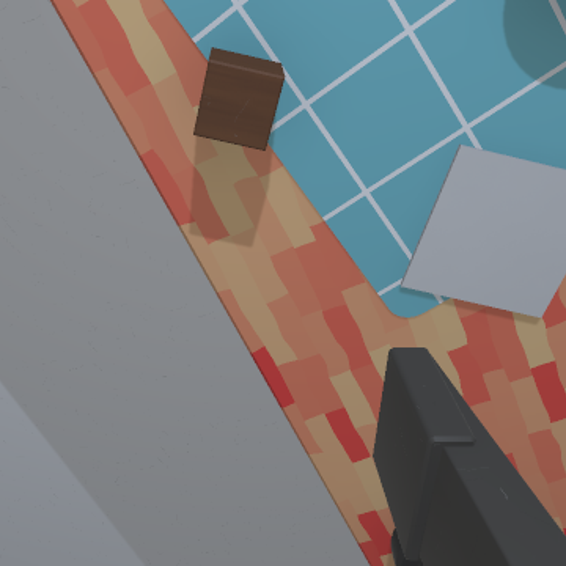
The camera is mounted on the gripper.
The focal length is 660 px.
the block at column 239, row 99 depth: 28.9 cm
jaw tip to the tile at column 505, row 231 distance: 28.4 cm
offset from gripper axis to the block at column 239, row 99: 2.5 cm right; 1.2 cm up
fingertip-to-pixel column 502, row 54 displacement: 14.7 cm right; 2.7 cm up; 22.5 cm forward
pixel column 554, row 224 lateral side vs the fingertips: right
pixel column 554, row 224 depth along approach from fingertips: 22.1 cm
